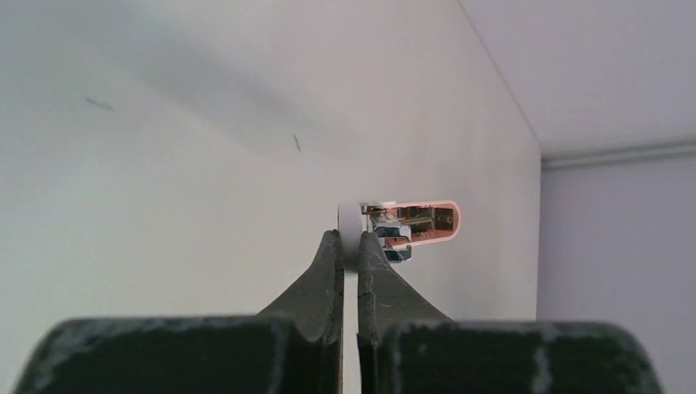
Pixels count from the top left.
Between the point at (621,92) and the point at (280,344), which is at greater depth? Return JSON. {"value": "point at (621,92)"}
How far off is the point at (666,112) from whoever took this picture, in cm? Return JSON. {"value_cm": 71}
Which object, the point at (40,299) or the point at (587,190), has more distance to the camera? Return JSON. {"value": "point at (587,190)"}
If I'm looking through this camera, how far away is the point at (193,296), in cm? Return JSON. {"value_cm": 24}
